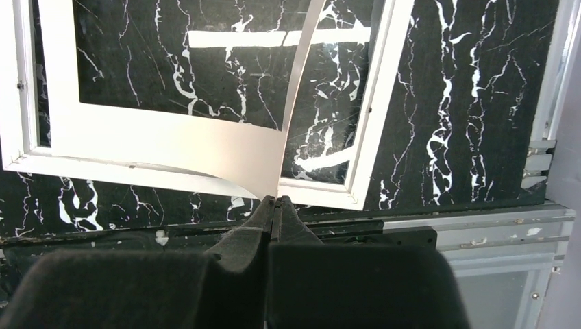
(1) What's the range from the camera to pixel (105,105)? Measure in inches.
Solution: Estimated at 11.1 in.
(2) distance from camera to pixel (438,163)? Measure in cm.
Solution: Looks like 34.4 cm.
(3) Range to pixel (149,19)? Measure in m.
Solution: 0.266 m from the camera.
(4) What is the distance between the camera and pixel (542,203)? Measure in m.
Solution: Maybe 0.397 m.
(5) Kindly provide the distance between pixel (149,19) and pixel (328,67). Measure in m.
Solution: Best guess: 0.172 m.
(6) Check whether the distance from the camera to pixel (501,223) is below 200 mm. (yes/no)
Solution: No
